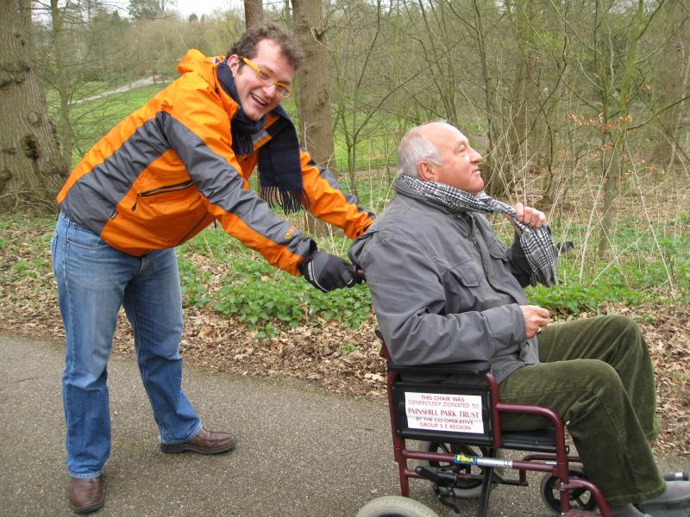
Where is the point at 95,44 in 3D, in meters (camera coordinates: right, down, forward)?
(-5.36, -4.60, 13.59)

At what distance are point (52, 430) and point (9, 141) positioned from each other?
704cm

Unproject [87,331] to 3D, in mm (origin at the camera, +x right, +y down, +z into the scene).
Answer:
(-1185, 335, 2914)

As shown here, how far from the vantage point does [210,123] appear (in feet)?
8.36

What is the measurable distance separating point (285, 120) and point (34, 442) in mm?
2372

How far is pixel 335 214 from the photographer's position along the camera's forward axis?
3.13 metres

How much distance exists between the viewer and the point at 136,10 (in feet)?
45.4

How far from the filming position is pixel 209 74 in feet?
8.79

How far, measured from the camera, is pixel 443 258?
2486 mm

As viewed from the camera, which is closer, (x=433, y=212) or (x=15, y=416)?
(x=433, y=212)

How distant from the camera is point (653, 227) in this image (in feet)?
22.1

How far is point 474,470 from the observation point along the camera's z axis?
320 centimetres

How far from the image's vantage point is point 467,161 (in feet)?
8.75

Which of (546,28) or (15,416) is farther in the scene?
(546,28)

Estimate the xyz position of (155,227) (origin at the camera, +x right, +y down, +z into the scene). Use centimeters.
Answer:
(-84, -14, 280)

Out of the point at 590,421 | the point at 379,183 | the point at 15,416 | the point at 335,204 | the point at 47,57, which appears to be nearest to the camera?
the point at 590,421

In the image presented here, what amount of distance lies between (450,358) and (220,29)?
11.7 meters

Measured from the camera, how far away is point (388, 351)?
8.08 ft

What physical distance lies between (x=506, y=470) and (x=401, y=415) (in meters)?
1.06

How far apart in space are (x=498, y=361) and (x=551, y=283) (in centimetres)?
73

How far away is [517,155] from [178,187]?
625 centimetres

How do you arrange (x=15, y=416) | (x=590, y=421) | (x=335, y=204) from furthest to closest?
(x=15, y=416), (x=335, y=204), (x=590, y=421)

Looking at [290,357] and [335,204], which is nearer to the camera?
[335,204]
